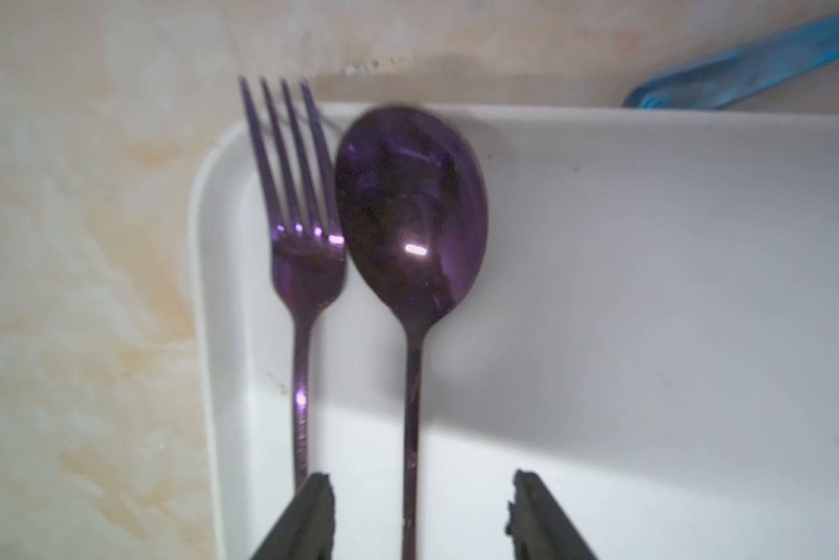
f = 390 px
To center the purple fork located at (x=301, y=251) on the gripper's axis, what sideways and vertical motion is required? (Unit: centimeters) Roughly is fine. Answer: left: 3 cm; up: 4 cm
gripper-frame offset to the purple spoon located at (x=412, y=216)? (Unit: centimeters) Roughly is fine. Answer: left: 0 cm; up: 5 cm; forward: 2 cm
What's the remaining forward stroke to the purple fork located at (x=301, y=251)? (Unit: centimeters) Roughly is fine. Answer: 3 cm
